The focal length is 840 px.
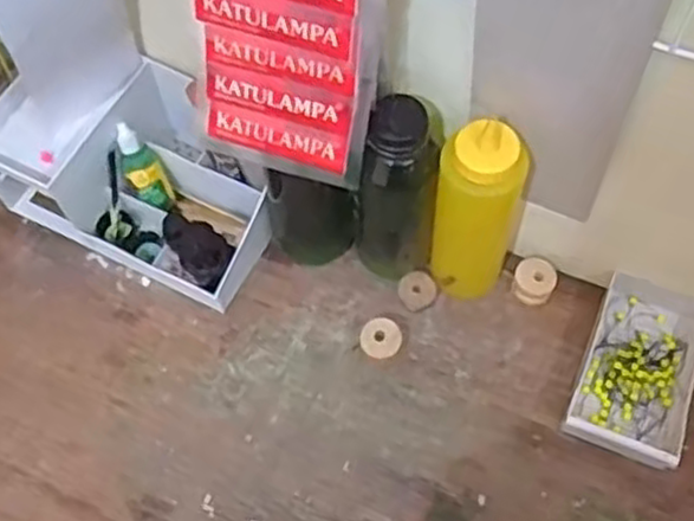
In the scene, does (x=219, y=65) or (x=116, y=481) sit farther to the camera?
(x=116, y=481)

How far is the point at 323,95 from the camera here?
1.743ft

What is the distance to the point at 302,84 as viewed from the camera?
0.53m

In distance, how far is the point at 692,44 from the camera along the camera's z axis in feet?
1.44

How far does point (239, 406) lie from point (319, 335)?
8.7 centimetres

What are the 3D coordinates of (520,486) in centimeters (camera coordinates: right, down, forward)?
(13.0, 16.9, 62.8)

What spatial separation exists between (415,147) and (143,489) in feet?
1.08

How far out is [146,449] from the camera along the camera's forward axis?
656 millimetres

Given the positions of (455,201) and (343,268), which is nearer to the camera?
(455,201)

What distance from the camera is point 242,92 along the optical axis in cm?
55.0

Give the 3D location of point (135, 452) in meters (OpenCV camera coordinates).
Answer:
(-0.164, 0.149, 0.654)

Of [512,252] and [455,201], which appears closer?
[455,201]

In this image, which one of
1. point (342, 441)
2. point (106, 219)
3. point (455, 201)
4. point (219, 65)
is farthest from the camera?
point (106, 219)

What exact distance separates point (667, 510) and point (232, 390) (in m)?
0.34

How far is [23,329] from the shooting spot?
2.330 ft

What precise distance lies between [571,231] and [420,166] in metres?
0.16

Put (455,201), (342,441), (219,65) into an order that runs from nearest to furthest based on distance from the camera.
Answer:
(219,65), (455,201), (342,441)

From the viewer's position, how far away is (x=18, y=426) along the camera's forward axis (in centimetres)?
66.6

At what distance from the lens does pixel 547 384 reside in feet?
2.18

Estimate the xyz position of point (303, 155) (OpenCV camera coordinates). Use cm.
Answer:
(-3.0, -7.1, 56.9)

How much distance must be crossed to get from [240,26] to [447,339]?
12.15 inches

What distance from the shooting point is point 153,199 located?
2.369 ft

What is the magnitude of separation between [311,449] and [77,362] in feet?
0.68
